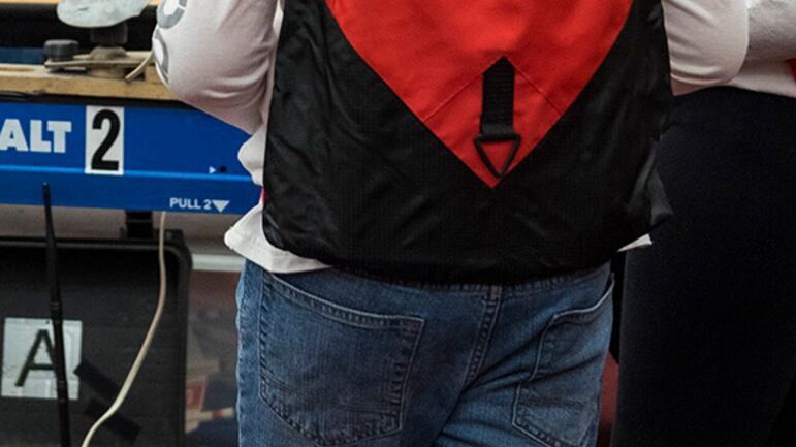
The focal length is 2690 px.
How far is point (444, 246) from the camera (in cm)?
184.6
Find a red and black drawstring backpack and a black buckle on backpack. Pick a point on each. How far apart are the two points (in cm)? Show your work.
Red and black drawstring backpack: at (471, 2), depth ≈ 183.1 cm
Black buckle on backpack: at (498, 119), depth ≈ 184.2 cm
Offset across the image ≈ 8.3 cm
Depth offset = 184.2 - 183.1 = 1.1 cm
Distance = √(offset across the image² + depth offset²) = √(8.3² + 1.1²) = 8.4 cm
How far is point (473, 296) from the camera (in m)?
1.874
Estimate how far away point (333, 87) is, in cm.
185.3
